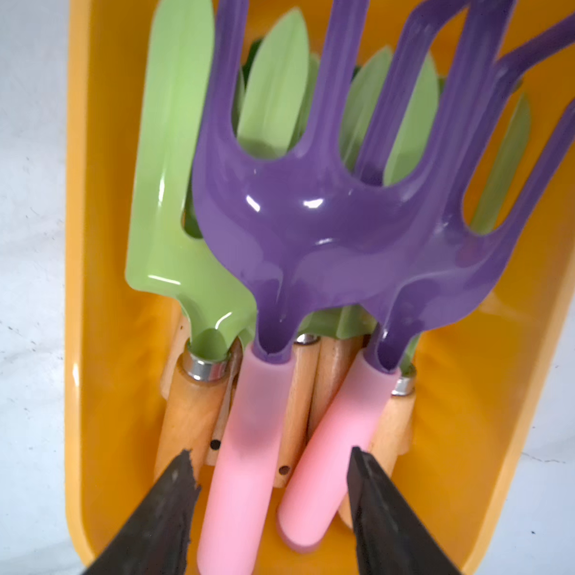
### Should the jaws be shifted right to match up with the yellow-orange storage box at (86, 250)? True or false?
false

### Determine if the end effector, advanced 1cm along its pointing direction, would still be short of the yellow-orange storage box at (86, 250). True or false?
true

